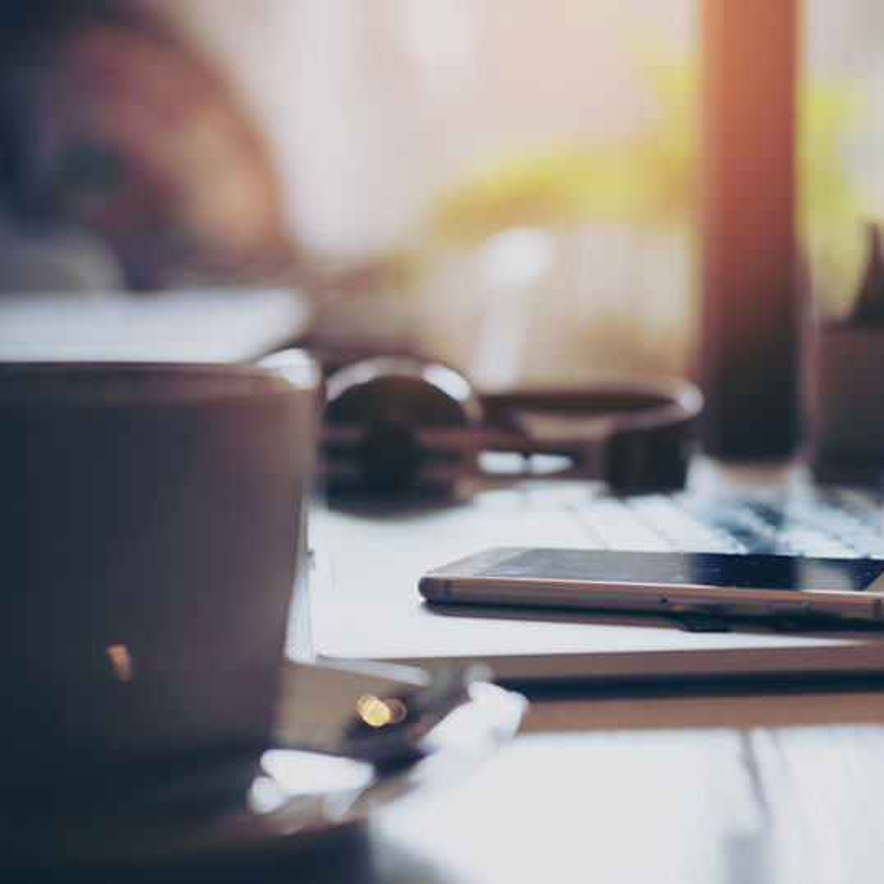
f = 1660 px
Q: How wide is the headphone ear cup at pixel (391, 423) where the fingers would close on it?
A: The headphone ear cup at pixel (391, 423) is roughly 6.5 cm across.
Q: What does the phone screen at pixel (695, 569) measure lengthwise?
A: Taking its longest dimension, the phone screen at pixel (695, 569) measures about 10.7 cm.
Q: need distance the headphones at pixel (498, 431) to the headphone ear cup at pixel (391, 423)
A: distance from the headphones at pixel (498, 431) to the headphone ear cup at pixel (391, 423) is roughly 4.4 cm
